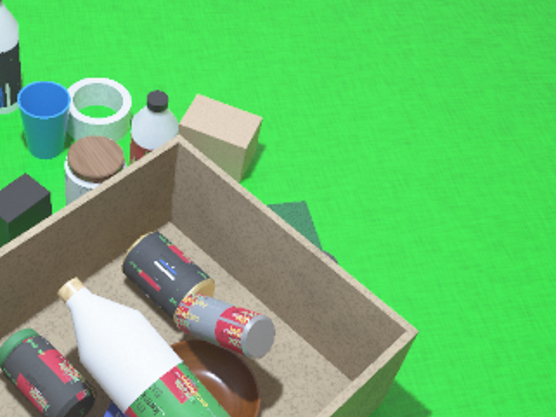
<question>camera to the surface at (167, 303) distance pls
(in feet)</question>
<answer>4.0ft.</answer>
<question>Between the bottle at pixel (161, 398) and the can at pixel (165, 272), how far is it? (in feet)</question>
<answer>0.7ft.</answer>
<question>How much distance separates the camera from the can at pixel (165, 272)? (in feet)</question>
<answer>4.0ft.</answer>
